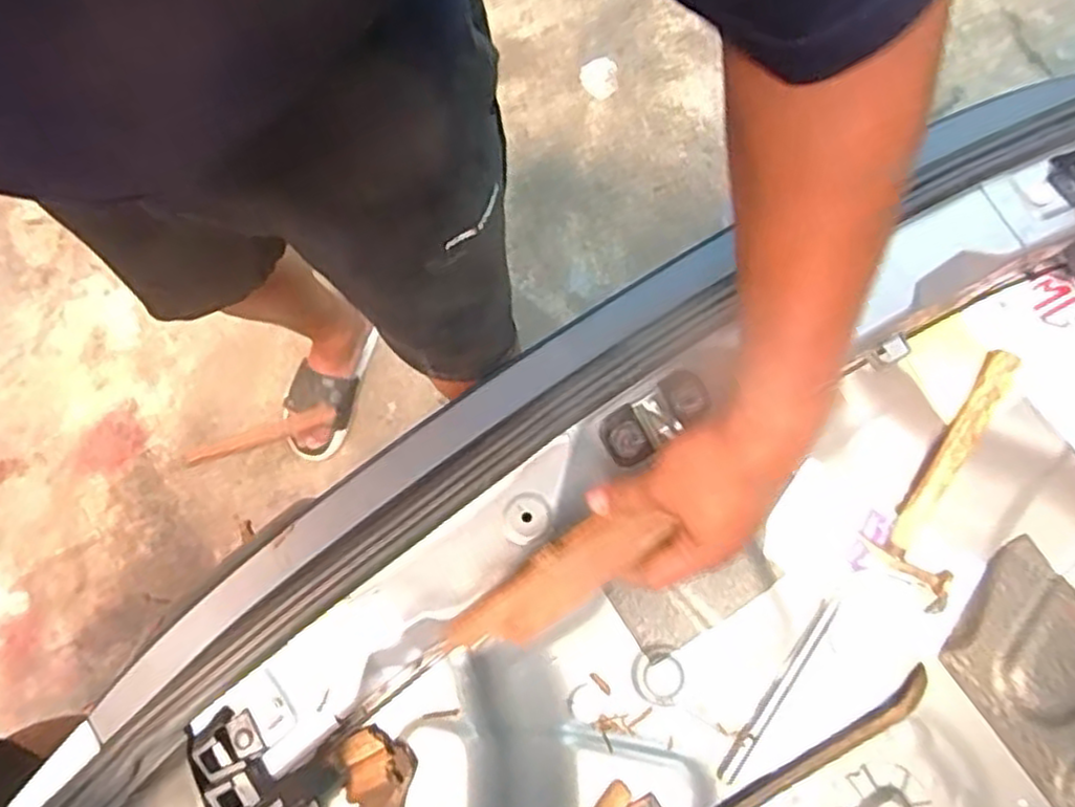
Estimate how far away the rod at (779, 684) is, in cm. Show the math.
Edges: (836, 598), (722, 780)
Real span across the line of sight ≈ 21.5 cm
Apparent span = √((836 - 722)² + (780 - 598)²) = 215 px
Focal length ≈ 730 px
Depth = focal length × real span / apparent span = 730 × 21.5 / 215 = 73.0 cm
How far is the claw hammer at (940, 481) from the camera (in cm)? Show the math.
Edges: (1004, 350), (924, 610)
Real span across the line of sight ≈ 26.4 cm
Apparent span = √((1004 - 924)² + (610 - 350)²) = 272 px
Depth = focal length × real span / apparent span = 730 × 26.4 / 272 = 70.9 cm
